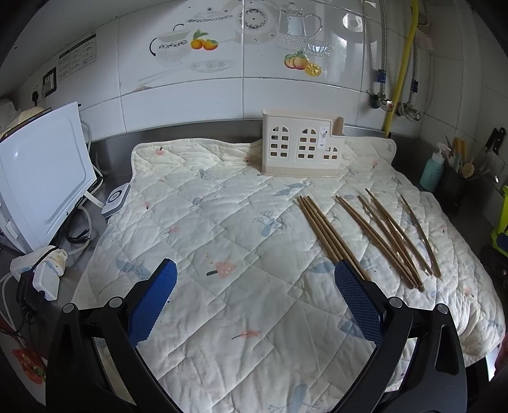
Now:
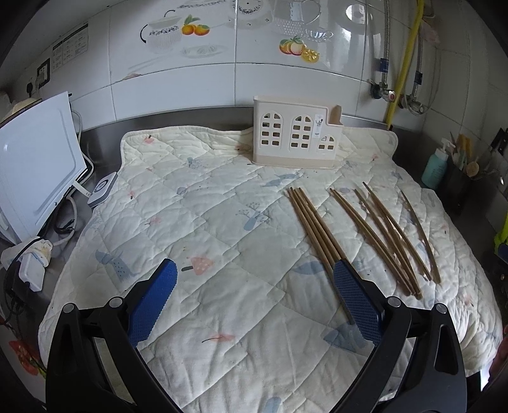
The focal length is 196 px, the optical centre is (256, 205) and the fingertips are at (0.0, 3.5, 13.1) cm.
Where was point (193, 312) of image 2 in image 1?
[221, 312]
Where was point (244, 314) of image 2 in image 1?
[268, 311]
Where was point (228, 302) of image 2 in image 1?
[253, 301]
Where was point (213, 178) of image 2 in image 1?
[226, 188]
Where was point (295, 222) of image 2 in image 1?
[306, 227]
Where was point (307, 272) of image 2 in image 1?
[321, 271]
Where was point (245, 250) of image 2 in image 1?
[264, 254]
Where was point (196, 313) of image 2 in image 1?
[223, 312]
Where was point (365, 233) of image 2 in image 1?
[370, 235]
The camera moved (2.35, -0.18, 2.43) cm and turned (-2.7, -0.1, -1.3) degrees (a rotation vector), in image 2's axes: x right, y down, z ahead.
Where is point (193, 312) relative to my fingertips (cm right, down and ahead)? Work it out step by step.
In image 1: (221, 312)
Lens distortion: too large to triangulate
Depth ≈ 17.5 cm
Right of the camera ≈ -6.5 cm
Down from the camera ≈ 11.2 cm
Offset = (right, down, depth) - fingertips = (-6.5, 11.2, 17.5) - (0.0, 3.5, 13.1) = (-6.5, 7.7, 4.4) cm
Between the fingers? no
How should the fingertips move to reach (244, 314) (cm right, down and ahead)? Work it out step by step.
In image 1: (268, 311)
Lens distortion: too large to triangulate
Depth ≈ 17.8 cm
Right of the camera ≈ -1.2 cm
Down from the camera ≈ 11.1 cm
Offset = (right, down, depth) - fingertips = (-1.2, 11.1, 17.8) - (0.0, 3.5, 13.1) = (-1.2, 7.6, 4.7) cm
Between the fingers? no
